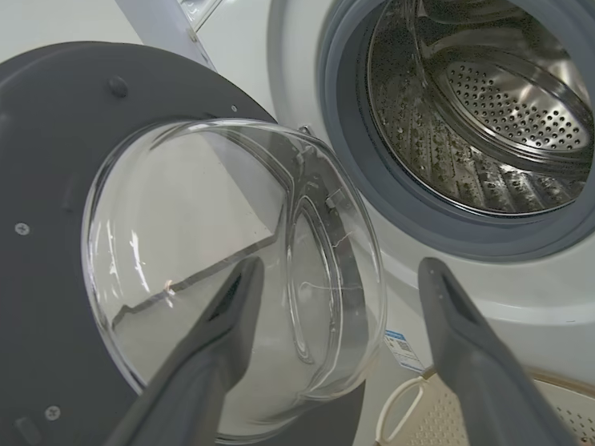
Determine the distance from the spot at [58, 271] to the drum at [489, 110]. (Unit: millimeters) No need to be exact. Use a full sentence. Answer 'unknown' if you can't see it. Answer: The distance separating the spot at [58, 271] and the drum at [489, 110] is roughly 585 mm.
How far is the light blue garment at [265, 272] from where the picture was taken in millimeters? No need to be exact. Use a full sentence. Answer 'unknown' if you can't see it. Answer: unknown
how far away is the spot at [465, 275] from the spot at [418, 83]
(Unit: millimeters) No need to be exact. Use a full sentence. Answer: Going straight from the spot at [418, 83] to the spot at [465, 275] covers 282 mm.
